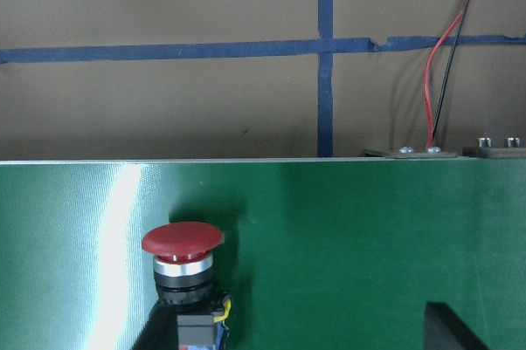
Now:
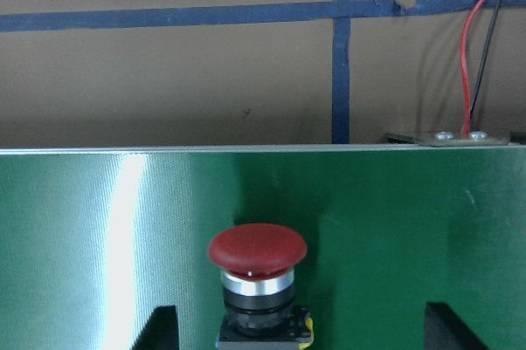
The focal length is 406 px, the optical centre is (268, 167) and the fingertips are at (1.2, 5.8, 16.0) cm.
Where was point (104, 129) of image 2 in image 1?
[119, 145]
